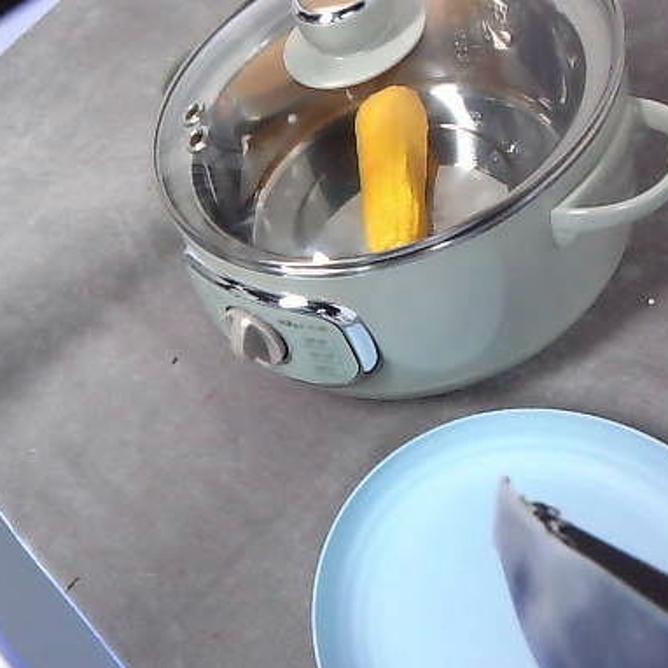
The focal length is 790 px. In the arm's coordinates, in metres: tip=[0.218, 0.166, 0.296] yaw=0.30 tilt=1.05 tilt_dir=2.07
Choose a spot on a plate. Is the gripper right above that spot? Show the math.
Plate: pixel (427, 583)
Where the gripper would land: below the picture
Offset right in the picture ≈ 0.012 m
Offset up in the picture ≈ 0.090 m
Picture right, in the arm's axes = (cos(yaw), sin(yaw)) = (cos(0.30), sin(0.30)) = (0.955, 0.296)
Picture up, in the arm's axes = (-sin(yaw), cos(yaw)) = (-0.296, 0.955)
Move = offset right × picture right + offset up × picture up = 0.012 × (0.955, 0.296) + 0.090 × (-0.296, 0.955) = (-0.015, 0.090) m
New position = tip + move = (0.218, 0.166) + (-0.015, 0.090) = (0.203, 0.256) m
Distance to move = √((-0.015)² + 0.090²) = 0.091 m
Lined up (within 0.02 m)? 0.091 ≥ 0.02, so no
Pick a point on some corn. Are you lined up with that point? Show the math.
Corn: pixel (392, 163)
Where the gripper would land: below the picture
Offset right in the picture ≈ 0.035 m
Offset up in the picture ≈ 0.298 m
Picture right, in the arm's axes = (cos(yaw), sin(yaw)) = (cos(0.30), sin(0.30)) = (0.955, 0.296)
Picture up, in the arm's axes = (-sin(yaw), cos(yaw)) = (-0.296, 0.955)
Move = offset right × picture right + offset up × picture up = 0.035 × (0.955, 0.296) + 0.298 × (-0.296, 0.955) = (-0.055, 0.295) m
New position = tip + move = (0.218, 0.166) + (-0.055, 0.295) = (0.163, 0.461) m
Distance to move = √((-0.055)² + 0.295²) = 0.300 m
Lined up (within 0.02 m)? 0.300 ≥ 0.02, so no
